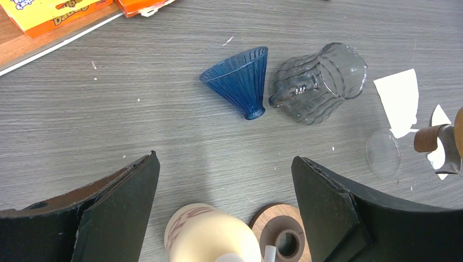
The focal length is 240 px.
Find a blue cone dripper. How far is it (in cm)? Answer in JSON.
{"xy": [235, 77], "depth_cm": 28.1}
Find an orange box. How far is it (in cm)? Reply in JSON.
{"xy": [70, 16], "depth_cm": 26.6}
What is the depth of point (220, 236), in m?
0.185
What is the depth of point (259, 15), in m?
0.387
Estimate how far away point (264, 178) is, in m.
0.339
